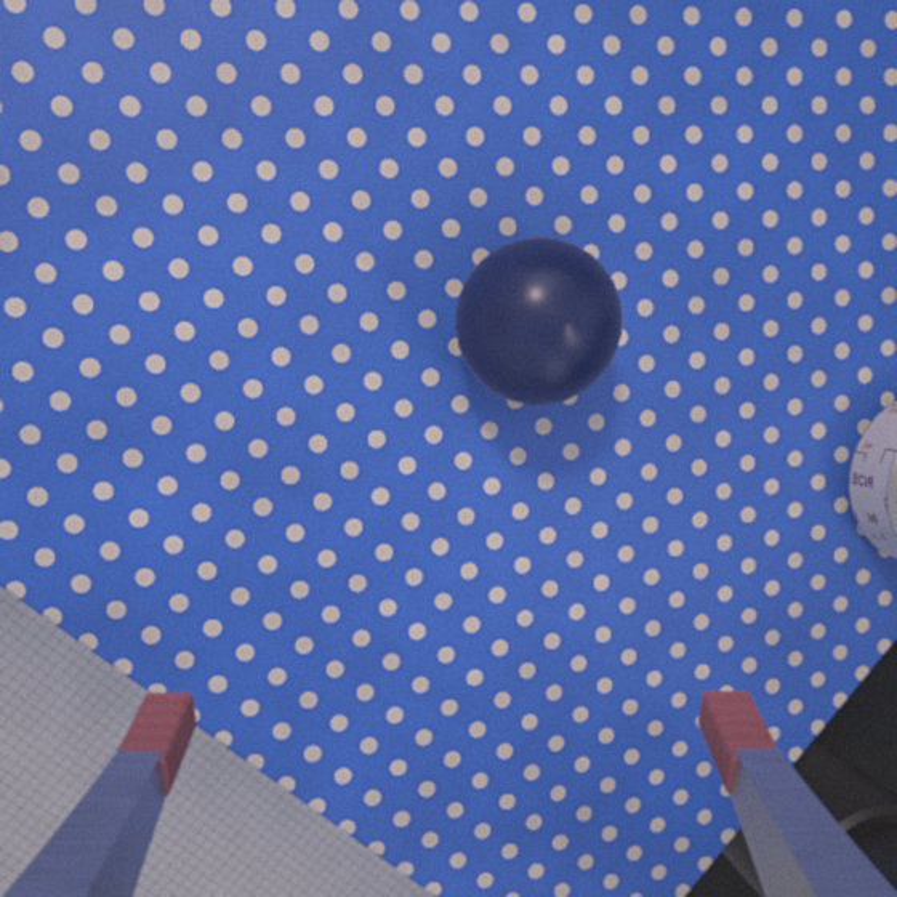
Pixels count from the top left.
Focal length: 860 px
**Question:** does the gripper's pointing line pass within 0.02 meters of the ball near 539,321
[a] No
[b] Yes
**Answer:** a

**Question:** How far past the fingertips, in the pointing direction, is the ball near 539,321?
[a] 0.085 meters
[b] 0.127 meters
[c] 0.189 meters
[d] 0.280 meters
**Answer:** c

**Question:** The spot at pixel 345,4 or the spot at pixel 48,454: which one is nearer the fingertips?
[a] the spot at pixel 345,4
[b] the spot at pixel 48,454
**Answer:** b

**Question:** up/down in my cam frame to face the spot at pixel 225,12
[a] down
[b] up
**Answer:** b

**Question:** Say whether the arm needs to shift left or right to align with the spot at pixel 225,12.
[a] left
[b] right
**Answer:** a

